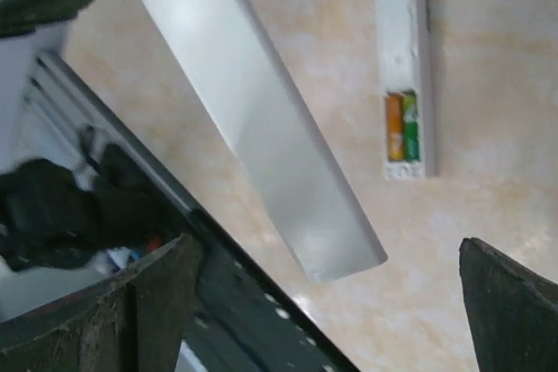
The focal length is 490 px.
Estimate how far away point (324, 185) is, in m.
0.14
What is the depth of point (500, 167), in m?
0.31
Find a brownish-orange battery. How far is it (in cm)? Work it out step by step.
Location: (394, 99)
Endpoints: (394, 93), (395, 160)
Apparent size = sqrt((395 - 394)^2 + (160 - 93)^2) = 67 px
Actual size ≈ 4.4 cm
Depth = focal length * actual size / apparent size = 490 * 4.4 / 67 = 32.2 cm
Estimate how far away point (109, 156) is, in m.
0.54
